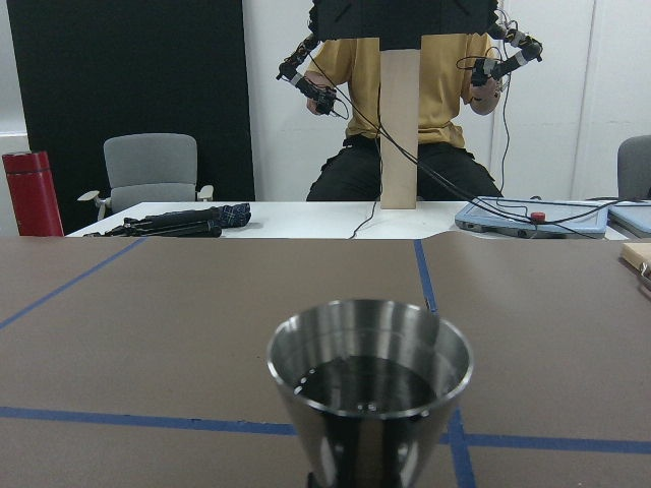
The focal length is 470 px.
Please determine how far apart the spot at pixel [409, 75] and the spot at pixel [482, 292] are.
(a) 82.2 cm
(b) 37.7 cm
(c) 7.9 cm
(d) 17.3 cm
(a) 82.2 cm

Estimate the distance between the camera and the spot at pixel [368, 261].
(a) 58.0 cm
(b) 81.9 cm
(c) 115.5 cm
(a) 58.0 cm

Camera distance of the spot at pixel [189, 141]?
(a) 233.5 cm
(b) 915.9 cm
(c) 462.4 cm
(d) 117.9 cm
(a) 233.5 cm

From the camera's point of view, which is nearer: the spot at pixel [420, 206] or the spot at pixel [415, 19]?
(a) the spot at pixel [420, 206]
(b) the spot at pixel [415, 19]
(b) the spot at pixel [415, 19]

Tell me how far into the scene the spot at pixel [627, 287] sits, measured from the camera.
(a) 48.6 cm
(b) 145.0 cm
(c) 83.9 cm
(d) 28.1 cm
(a) 48.6 cm

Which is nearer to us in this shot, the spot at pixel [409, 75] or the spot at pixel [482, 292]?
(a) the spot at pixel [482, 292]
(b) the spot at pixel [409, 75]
(a) the spot at pixel [482, 292]

